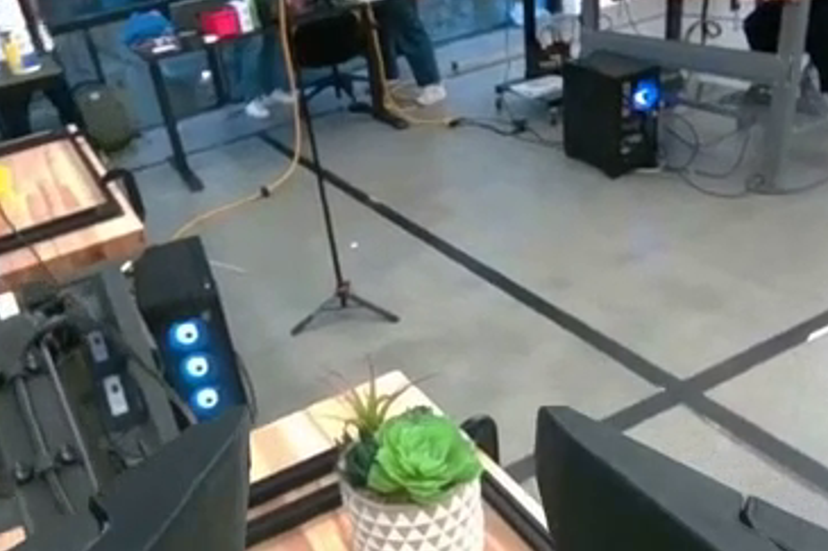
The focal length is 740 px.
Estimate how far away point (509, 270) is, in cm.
303.7
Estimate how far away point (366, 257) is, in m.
3.373
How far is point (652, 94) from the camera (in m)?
3.460
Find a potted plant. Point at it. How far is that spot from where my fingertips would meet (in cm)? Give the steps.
Where the fingertips would meet: pixel (411, 444), depth ≈ 10.9 cm
Potted plant: pixel (411, 470), depth ≈ 65.0 cm
Ahead = object depth − fingertip depth = 65.0 − 10.9 = 54.1 cm
Right of the fingertips ≈ 5.3 cm
Down from the fingertips ≈ 11.5 cm
Straight-line distance = √(ahead² + right² + down²) = √(54.1² + 5.3² + 11.5²) = 55.6 cm
